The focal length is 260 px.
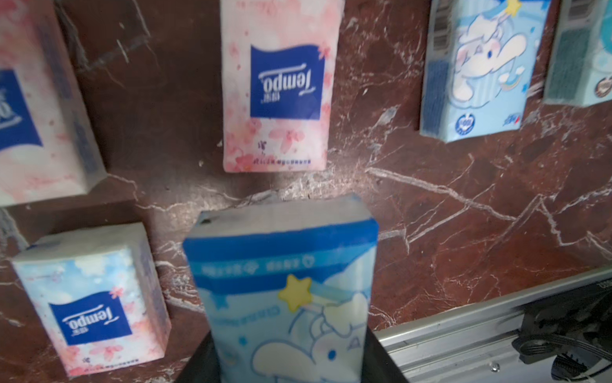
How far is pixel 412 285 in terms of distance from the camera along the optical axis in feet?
0.74

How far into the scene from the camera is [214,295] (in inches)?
2.59

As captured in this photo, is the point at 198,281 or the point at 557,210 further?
the point at 557,210

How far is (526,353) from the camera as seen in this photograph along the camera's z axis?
0.922 ft

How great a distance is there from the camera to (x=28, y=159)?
99 mm

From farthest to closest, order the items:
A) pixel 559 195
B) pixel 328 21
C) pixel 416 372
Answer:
1. pixel 416 372
2. pixel 559 195
3. pixel 328 21

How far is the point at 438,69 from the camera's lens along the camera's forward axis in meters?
0.15

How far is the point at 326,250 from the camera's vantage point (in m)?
0.07

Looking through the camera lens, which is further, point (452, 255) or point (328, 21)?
point (452, 255)

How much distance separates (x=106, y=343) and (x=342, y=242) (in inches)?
5.93

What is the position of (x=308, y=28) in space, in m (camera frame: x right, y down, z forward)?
(0.001, -0.064, 0.110)

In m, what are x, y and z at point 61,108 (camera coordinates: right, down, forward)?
(-0.101, -0.032, 0.101)

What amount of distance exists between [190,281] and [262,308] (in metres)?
0.12

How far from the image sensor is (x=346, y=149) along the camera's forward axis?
0.17 metres

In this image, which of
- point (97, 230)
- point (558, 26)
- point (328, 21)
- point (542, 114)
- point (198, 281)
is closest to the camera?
point (198, 281)

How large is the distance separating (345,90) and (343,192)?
0.197 ft

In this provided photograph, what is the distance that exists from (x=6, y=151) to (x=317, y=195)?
14.8 centimetres

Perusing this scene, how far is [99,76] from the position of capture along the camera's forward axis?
118 millimetres

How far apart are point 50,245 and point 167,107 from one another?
0.291ft

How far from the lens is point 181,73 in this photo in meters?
0.13

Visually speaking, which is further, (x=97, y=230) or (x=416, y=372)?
(x=416, y=372)

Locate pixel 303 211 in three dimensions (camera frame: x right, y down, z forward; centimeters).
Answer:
(-0.1, 0.5, 7.4)

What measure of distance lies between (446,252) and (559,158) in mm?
108
